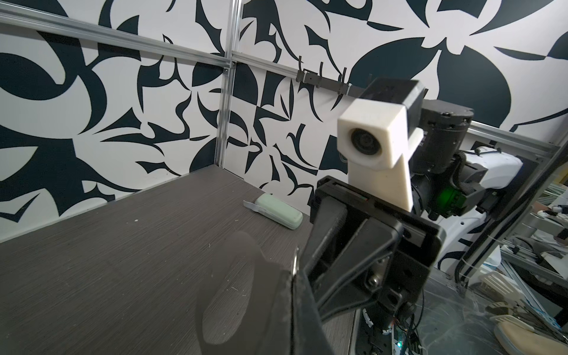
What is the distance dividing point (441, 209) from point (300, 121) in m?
0.592

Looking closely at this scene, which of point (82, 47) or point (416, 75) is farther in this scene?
point (416, 75)

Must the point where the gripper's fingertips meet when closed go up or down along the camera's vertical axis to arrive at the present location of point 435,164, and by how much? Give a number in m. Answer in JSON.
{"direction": "up", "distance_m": 0.056}

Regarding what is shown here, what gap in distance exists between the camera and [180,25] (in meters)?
0.605

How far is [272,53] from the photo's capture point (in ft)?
2.416

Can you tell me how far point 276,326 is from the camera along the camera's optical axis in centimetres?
6.2

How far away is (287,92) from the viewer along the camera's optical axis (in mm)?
752

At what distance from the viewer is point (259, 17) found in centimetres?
72.6

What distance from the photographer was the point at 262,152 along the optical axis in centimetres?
87.0

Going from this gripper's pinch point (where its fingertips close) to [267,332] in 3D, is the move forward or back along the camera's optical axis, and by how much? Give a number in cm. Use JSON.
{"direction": "back", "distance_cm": 3.4}

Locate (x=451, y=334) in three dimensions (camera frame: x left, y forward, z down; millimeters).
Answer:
(-394, 488, 379)

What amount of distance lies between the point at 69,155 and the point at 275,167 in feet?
1.992

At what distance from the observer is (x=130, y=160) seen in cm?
61.7

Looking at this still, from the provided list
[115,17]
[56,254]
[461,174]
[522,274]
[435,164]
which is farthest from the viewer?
[522,274]

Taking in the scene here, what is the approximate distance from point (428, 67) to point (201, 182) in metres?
0.834

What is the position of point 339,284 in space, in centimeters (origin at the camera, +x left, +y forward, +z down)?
(-2.8, 11.6, 6.3)

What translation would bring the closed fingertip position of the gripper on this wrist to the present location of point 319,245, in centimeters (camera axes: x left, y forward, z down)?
(-2.0, 3.7, -0.4)

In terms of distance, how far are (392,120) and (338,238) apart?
3.44 inches

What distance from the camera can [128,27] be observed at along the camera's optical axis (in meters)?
0.497

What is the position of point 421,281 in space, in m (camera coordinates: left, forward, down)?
(-0.089, 0.136, 0.072)

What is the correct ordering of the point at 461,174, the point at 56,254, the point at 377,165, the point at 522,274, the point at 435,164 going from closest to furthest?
1. the point at 377,165
2. the point at 435,164
3. the point at 461,174
4. the point at 56,254
5. the point at 522,274

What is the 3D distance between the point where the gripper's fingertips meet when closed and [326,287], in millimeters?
33

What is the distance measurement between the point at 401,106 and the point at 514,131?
26.57 inches

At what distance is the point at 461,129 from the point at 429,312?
0.576 meters

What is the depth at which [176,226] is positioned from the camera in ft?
1.847

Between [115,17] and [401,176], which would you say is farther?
[115,17]

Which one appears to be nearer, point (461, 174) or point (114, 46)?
point (461, 174)
